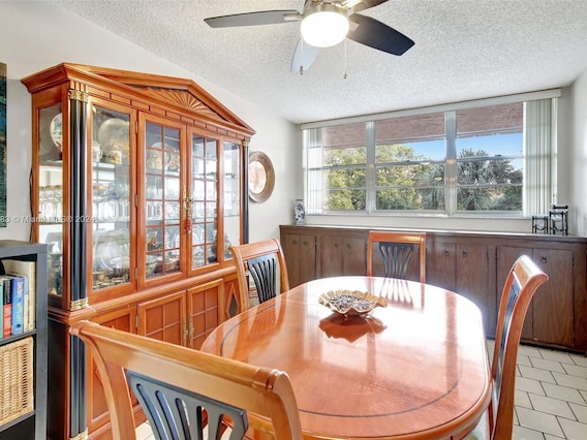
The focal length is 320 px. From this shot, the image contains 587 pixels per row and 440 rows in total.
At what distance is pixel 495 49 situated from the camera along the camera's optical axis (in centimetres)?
236

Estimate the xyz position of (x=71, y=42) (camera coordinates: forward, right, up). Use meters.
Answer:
(1.95, -1.35, 1.08)

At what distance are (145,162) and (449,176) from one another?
325 centimetres

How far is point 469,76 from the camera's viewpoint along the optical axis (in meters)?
2.87

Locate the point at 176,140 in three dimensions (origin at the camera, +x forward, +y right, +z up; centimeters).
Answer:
(221, -81, 55)

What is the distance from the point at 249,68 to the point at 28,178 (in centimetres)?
179

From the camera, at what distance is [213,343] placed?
1.20 m

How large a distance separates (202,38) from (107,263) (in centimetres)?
162

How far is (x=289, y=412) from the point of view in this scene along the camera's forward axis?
0.47m

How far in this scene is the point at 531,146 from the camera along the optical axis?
3.33 m

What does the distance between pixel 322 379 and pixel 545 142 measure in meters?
3.63

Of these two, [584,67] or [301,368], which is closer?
[301,368]

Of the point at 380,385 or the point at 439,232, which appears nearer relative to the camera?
the point at 380,385

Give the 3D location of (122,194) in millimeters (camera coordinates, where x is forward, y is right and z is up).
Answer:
(1909, -1021, 151)

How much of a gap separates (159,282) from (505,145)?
370cm

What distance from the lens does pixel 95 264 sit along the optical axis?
5.81ft

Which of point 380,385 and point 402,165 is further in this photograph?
point 402,165

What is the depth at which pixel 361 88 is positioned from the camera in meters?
3.15

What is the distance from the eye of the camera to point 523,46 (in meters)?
2.33

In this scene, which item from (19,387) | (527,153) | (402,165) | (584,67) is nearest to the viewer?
(19,387)

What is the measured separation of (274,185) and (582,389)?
3308 millimetres

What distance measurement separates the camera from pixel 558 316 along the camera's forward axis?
287 cm

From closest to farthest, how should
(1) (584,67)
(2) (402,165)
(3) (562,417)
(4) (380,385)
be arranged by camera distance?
(4) (380,385) → (3) (562,417) → (1) (584,67) → (2) (402,165)
